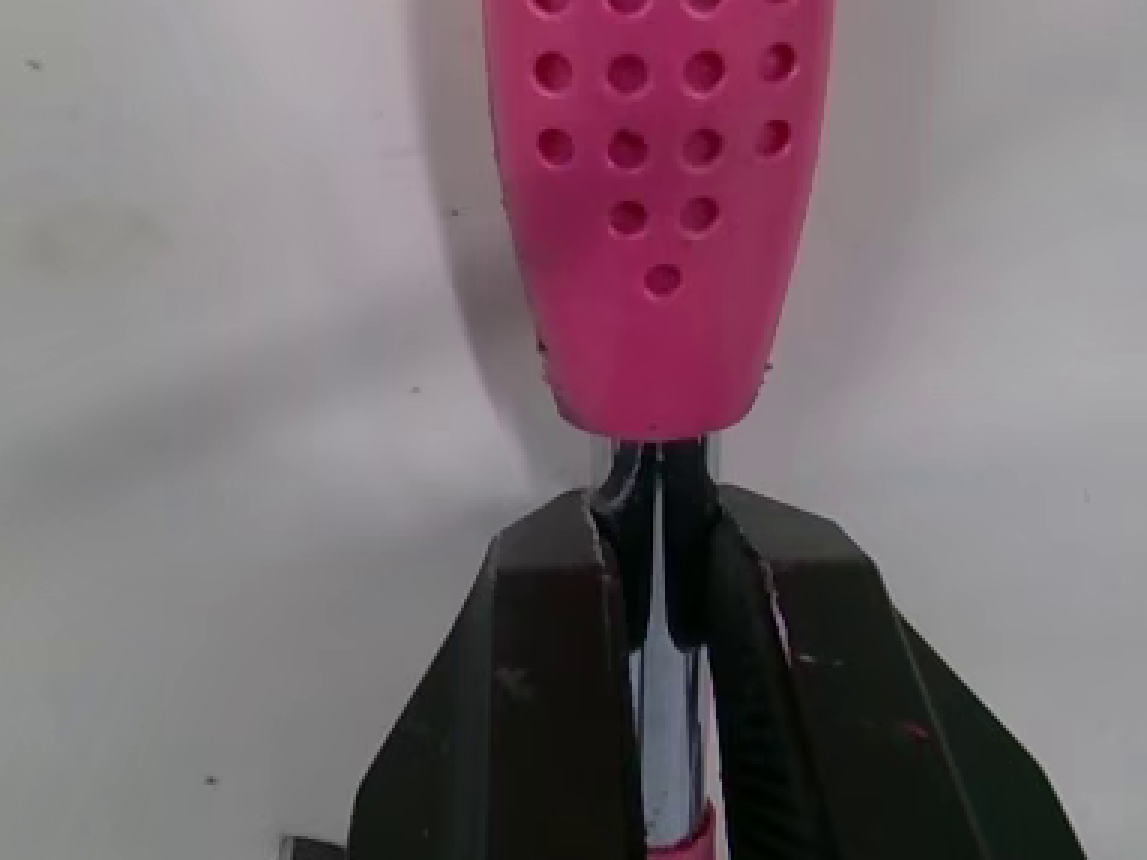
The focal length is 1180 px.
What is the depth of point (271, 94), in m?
0.09
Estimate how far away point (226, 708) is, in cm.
11.7
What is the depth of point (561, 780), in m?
0.06
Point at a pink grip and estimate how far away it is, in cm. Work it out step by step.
Pixel: (657, 43)
Edge pixels: (489, 86), (828, 86)
Size in the image = 828 - 489 = 339 px
True size ~ 2.2 cm
Depth = focal length * true size / size in the image = 1180 * 2.2 / 339 = 7.7 cm
